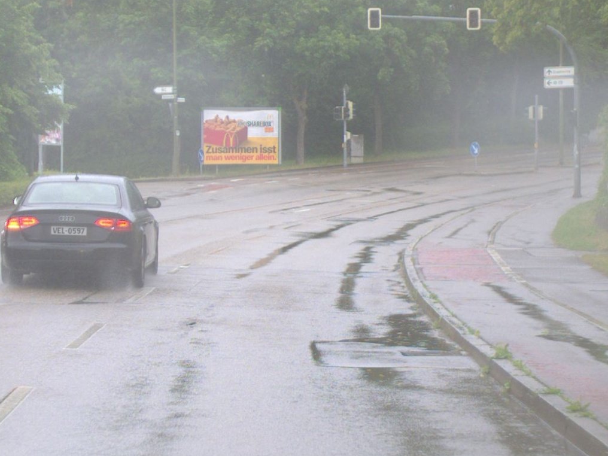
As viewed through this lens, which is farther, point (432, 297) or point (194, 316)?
point (432, 297)

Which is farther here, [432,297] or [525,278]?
[525,278]

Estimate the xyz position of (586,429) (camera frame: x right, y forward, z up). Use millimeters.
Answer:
(1600, 11711, -1136)

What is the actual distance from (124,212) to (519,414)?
11.8m

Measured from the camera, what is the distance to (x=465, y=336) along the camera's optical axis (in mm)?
18816

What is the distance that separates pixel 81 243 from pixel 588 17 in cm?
651

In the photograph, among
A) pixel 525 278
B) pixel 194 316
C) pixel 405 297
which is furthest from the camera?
pixel 525 278

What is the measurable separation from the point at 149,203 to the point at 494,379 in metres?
9.91

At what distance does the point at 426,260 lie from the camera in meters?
31.2

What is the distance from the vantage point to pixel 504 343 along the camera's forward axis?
16.7m

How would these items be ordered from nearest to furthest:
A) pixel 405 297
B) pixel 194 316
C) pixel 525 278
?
pixel 194 316 < pixel 405 297 < pixel 525 278

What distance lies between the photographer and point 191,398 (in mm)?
13303

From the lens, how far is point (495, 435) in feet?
39.4

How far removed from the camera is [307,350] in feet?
55.8

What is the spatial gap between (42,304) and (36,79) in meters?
30.3

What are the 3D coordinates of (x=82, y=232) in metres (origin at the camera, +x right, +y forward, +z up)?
(-2.61, 24.13, -0.05)

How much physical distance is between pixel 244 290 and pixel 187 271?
3.66 meters

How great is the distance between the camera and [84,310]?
2075 centimetres

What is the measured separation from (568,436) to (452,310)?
366 inches

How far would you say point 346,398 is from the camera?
13680 mm

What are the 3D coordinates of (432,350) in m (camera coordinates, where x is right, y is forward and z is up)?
(1.07, 17.21, -1.02)

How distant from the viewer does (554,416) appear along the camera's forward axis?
12925 mm
